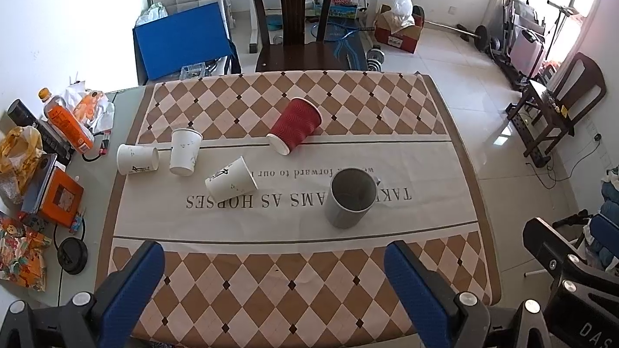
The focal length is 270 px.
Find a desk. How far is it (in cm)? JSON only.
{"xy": [436, 147], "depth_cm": 58.8}
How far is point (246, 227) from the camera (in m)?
0.516
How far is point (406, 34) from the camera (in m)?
1.819
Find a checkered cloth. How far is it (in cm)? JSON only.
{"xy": [270, 286], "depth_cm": 45.2}
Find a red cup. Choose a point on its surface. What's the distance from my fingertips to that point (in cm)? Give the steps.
Where the fingertips would meet: pixel (272, 234), depth ≈ 13.1 cm
Red cup: pixel (296, 126), depth ≈ 56.0 cm
Forward = object depth − fingertip depth = 56.0 − 13.1 = 42.9 cm
Right of the fingertips ≈ 5.1 cm
Down from the fingertips ≈ -11.5 cm
Distance = √(forward² + right² + down²) = √(42.9² + 5.1² + (-11.5)²) = 44.7 cm
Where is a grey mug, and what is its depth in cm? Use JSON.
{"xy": [349, 198], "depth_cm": 49.9}
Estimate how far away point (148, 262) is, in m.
0.094
